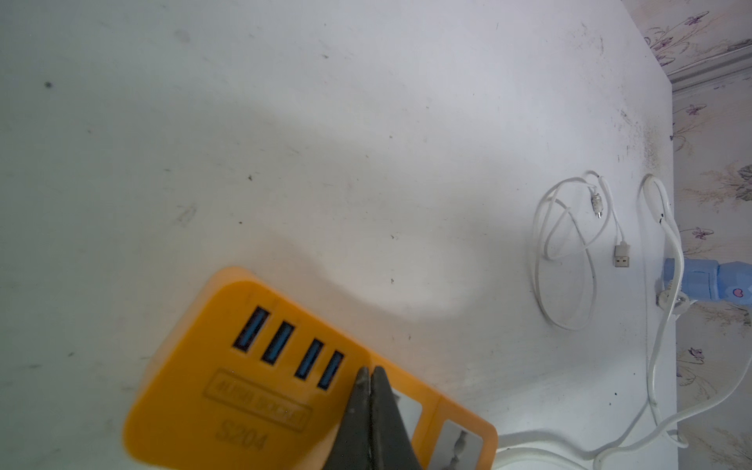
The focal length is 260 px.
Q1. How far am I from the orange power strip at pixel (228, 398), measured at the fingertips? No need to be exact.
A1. 2 inches.

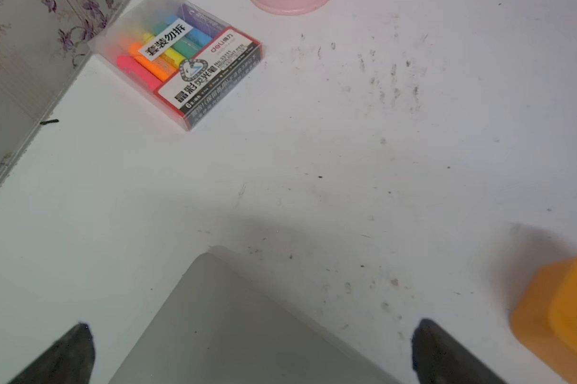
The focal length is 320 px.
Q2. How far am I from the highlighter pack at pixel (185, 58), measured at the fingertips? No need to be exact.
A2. 10 inches.

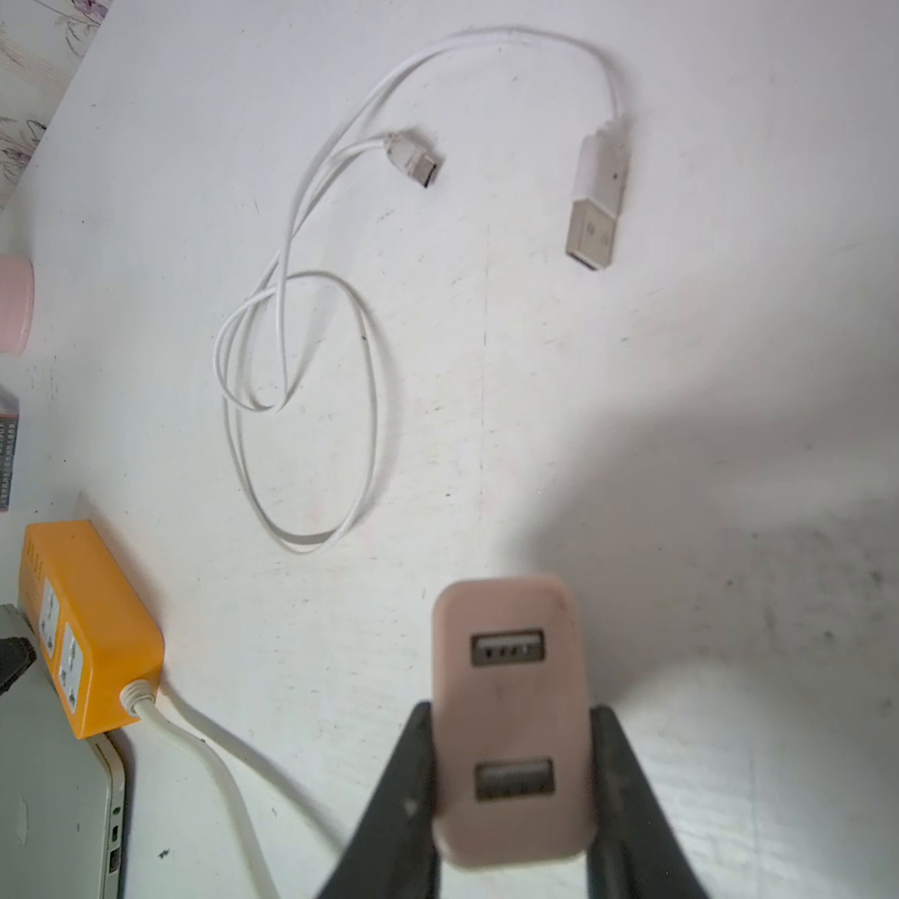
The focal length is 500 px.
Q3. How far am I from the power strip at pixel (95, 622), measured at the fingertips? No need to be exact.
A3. 11 inches.

